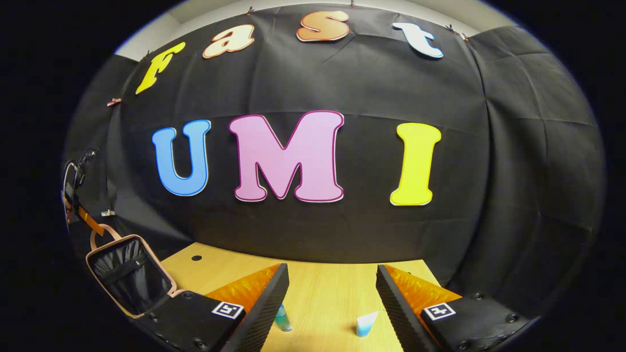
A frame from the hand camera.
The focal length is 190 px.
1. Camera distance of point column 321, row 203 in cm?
57.6
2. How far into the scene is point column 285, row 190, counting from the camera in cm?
57.6
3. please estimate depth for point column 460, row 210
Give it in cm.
53.8
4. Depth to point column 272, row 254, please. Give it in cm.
64.3
